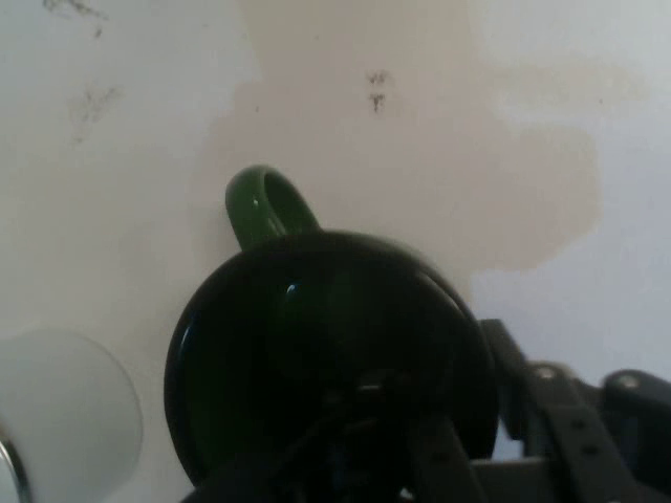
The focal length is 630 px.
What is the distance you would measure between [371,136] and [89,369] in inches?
6.15

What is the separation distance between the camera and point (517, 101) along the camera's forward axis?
25.2 cm

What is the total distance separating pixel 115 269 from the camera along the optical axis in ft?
0.949

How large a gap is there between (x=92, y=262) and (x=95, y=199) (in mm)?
29

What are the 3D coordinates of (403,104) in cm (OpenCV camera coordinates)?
(2.7, -6.0, 26.0)

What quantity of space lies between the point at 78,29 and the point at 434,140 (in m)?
0.164

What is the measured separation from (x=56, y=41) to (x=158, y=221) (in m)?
0.092

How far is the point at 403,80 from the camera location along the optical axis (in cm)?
25.9

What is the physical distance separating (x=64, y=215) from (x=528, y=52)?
21.2cm

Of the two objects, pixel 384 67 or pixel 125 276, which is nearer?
pixel 384 67

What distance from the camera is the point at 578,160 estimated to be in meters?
0.250

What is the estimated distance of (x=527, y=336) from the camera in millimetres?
260

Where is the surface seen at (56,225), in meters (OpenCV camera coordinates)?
(-0.128, -0.011, 0.292)

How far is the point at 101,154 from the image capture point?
285 millimetres

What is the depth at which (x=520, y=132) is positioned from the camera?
0.253m

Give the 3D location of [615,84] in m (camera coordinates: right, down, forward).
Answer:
(0.107, -0.064, 0.245)

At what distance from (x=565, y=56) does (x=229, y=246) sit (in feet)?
0.517

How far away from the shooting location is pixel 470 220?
0.260 m

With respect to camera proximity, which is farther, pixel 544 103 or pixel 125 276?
pixel 125 276

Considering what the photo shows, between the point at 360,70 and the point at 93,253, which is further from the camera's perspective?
the point at 93,253

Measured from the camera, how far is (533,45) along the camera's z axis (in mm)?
249
